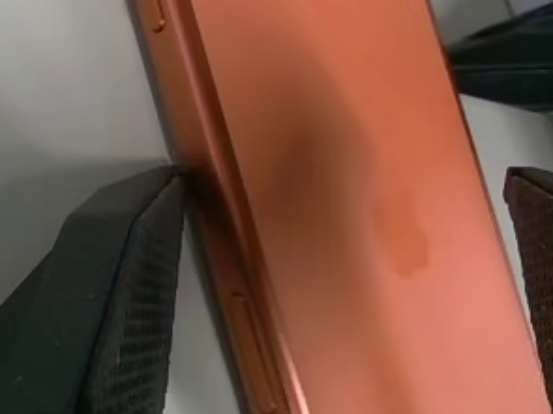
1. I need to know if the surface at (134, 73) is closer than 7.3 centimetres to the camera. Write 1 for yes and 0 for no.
0
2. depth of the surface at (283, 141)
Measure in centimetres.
around 10.9 centimetres
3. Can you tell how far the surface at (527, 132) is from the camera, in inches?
around 8.1 inches
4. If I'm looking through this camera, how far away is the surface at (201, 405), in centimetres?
around 10.4 centimetres
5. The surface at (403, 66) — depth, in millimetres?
around 139 millimetres
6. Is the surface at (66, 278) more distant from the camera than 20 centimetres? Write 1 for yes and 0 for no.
0
